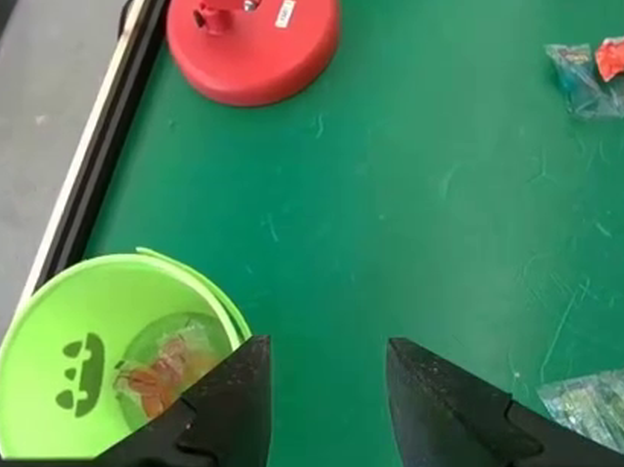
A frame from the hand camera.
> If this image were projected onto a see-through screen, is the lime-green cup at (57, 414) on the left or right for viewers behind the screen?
Right.
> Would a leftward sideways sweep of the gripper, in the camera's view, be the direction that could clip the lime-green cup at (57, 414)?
Yes.
